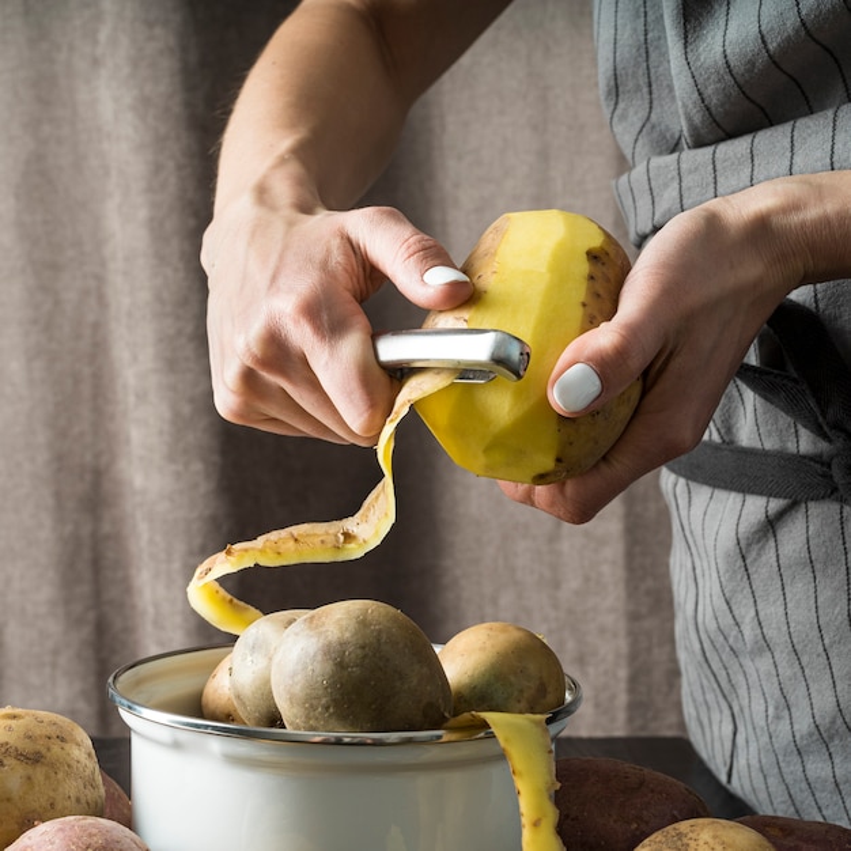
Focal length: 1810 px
**How far off is the vegetable peeler @ <454, 352> from the potato on table @ <706, 838>?**
0.245 m.

**Estimate how far from the lens the potato with dirt @ <359, 672> is.**
0.792 m.

**How far into the scene is the curling potato peel @ <311, 533>, counting from the camera?**
0.890 m.

**The vegetable peeler or the spot at <615, 46>: which one is nearer the camera?**
The vegetable peeler.

**Which is at a greater distance from the camera, the spot at <848, 72> or the potato on table @ <706, 838>?**
The spot at <848, 72>.

